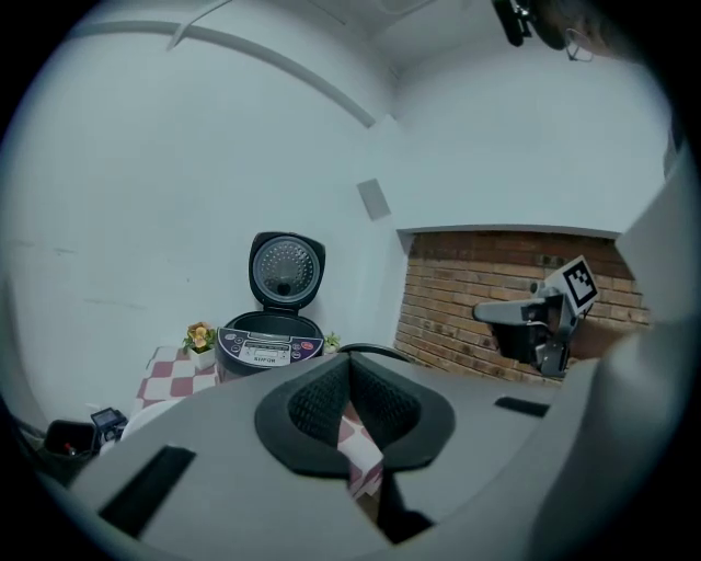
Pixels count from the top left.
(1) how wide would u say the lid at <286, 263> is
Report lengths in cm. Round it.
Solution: Approximately 26 centimeters.
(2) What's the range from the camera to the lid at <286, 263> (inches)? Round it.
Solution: Roughly 22 inches from the viewpoint.
